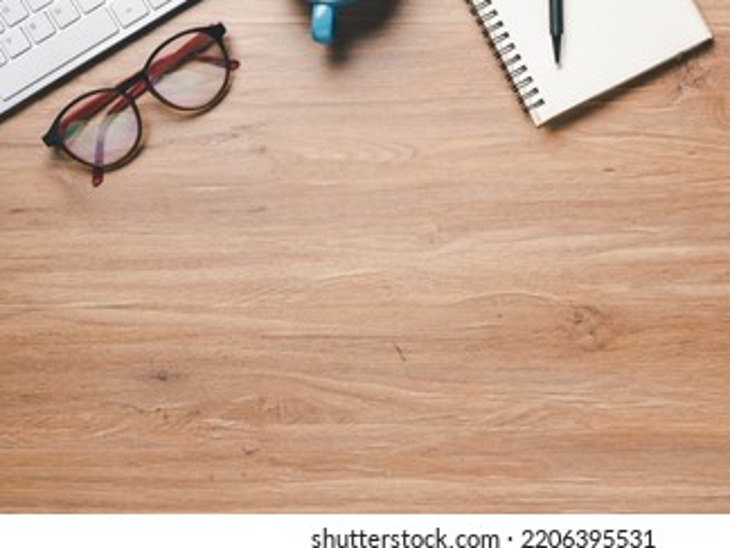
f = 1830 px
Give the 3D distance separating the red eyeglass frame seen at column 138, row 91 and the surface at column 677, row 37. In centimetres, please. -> I'd say 37 centimetres.
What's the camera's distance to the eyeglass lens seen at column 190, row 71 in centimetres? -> The eyeglass lens seen at column 190, row 71 sits about 124 centimetres away.
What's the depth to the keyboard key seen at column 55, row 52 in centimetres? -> The camera is 123 centimetres from the keyboard key seen at column 55, row 52.
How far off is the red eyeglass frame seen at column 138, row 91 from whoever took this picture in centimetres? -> The camera is 124 centimetres from the red eyeglass frame seen at column 138, row 91.
